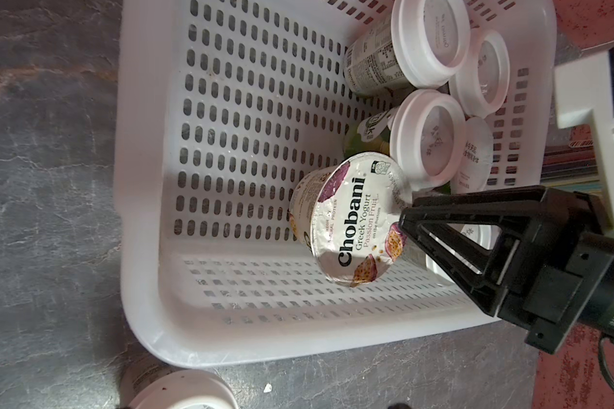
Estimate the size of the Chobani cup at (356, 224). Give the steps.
Actual size ≈ 9.1 cm
Edge pixels: (334, 167), (377, 278)
Size in the image = √((377 - 334)² + (278 - 167)²) = 119 px
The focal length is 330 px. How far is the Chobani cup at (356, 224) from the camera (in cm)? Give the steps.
Distance from the camera = focal length × actual size / size in the image = 330 × 9.1 / 119 = 25.2 cm
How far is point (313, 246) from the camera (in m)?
0.230
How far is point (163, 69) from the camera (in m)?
0.126
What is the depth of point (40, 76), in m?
0.192
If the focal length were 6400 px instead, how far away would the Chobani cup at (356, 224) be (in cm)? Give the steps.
Distance from the camera = focal length × actual size / size in the image = 6400 × 9.1 / 119 = 489.4 cm
